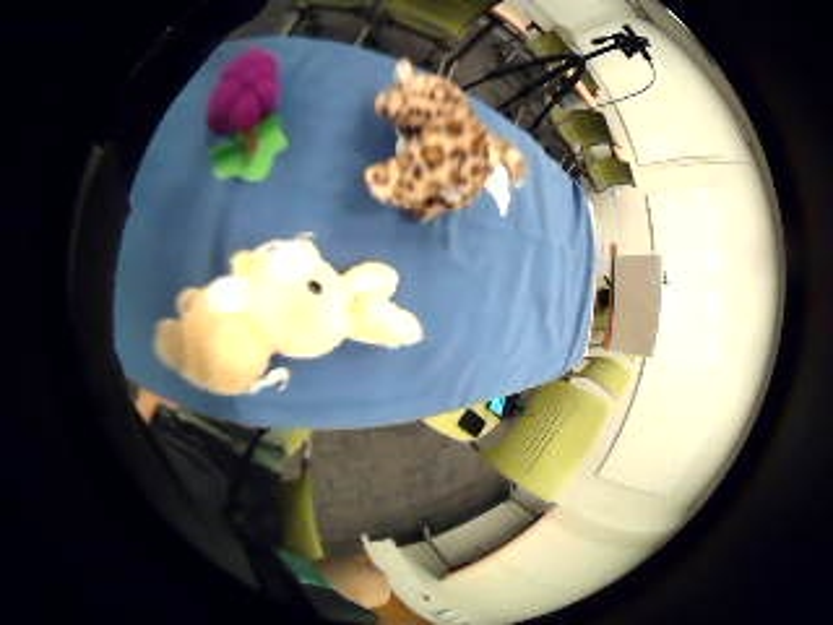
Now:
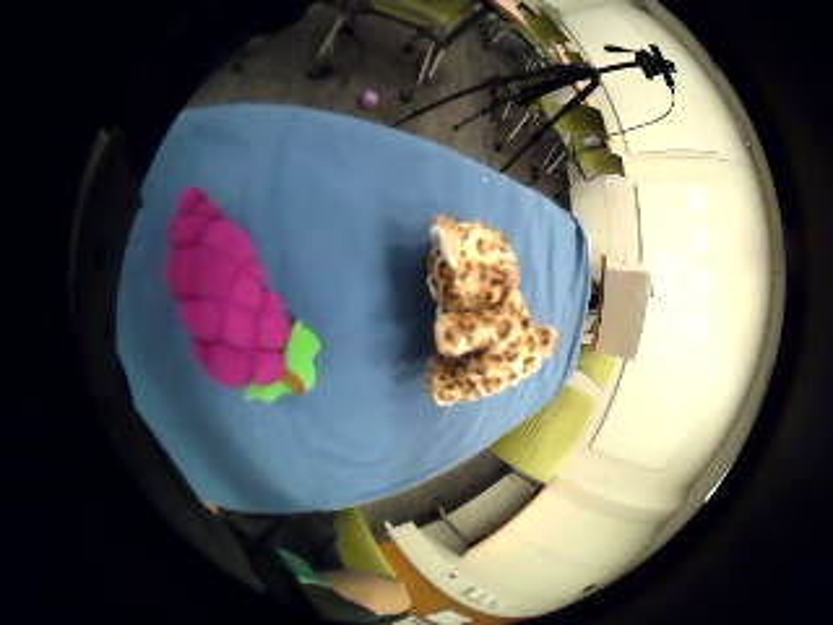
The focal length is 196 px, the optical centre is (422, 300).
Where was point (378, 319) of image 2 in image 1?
[343, 146]
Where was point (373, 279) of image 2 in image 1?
[347, 122]
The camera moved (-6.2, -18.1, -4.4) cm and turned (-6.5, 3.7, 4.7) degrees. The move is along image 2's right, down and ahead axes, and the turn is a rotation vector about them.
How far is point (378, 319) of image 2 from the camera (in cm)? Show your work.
Match in image 1: (343, 146)
Lens distortion: too large to triangulate
Estimated depth: about 17.5 cm
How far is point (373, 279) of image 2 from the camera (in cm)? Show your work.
Match in image 1: (347, 122)
Lens distortion: too large to triangulate
Estimated depth: about 16.8 cm
